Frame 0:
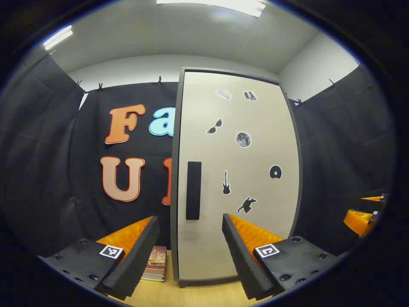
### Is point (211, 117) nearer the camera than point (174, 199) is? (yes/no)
no

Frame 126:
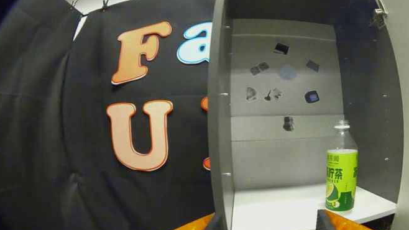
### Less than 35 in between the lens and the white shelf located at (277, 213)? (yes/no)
yes

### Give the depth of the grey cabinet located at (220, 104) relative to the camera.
The estimated depth of the grey cabinet located at (220, 104) from the camera is 12.5 in.

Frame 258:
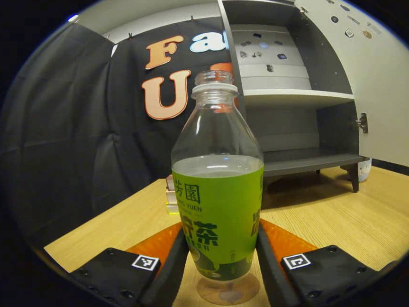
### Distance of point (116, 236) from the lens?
The distance between the camera and point (116, 236) comes out to 10.6 in.

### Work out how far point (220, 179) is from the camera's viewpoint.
Point (220, 179) sits 3.1 in from the camera.

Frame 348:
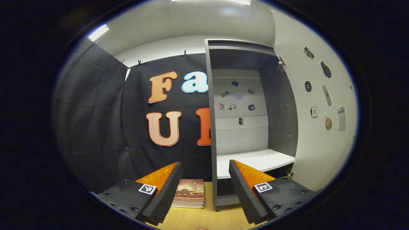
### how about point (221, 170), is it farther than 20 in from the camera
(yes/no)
no

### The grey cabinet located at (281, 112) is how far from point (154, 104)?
Point (154, 104) and the grey cabinet located at (281, 112) sit about 36.3 in from each other.

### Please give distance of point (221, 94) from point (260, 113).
Point (260, 113) lies at a distance from point (221, 94) of about 11.9 in.

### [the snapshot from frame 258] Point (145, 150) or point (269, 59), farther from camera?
Depth comparison of point (145, 150) and point (269, 59): the farther is point (145, 150).

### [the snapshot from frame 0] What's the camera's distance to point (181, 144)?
The camera sees point (181, 144) at a depth of 13.4 in.

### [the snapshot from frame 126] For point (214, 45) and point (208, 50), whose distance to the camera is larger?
From the camera's viewpoint, the farther of point (214, 45) and point (208, 50) is point (208, 50).

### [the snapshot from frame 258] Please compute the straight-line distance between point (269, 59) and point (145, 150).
The straight-line distance between point (269, 59) and point (145, 150) is 36.1 in.

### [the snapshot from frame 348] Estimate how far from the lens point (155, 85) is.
The z-distance from the camera to point (155, 85) is 32.6 in.

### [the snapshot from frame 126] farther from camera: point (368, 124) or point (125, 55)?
Between point (368, 124) and point (125, 55), the greater distance from the camera belongs to point (125, 55).

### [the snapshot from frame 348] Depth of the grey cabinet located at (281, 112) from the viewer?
Along the camera's viewing axis, the grey cabinet located at (281, 112) is 17.3 in out.

